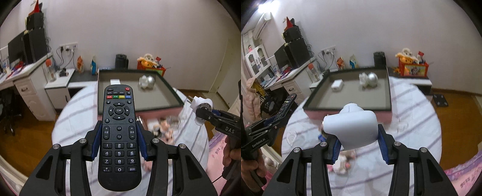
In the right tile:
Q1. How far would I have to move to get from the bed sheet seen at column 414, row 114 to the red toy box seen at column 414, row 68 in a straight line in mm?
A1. 807

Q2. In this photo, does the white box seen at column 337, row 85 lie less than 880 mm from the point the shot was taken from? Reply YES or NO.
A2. YES

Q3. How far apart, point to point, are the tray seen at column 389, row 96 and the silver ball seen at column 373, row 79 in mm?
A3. 123

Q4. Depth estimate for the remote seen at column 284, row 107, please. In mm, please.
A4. 167

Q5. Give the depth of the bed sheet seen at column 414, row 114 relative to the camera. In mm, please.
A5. 233

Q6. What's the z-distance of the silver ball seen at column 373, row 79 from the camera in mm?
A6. 332

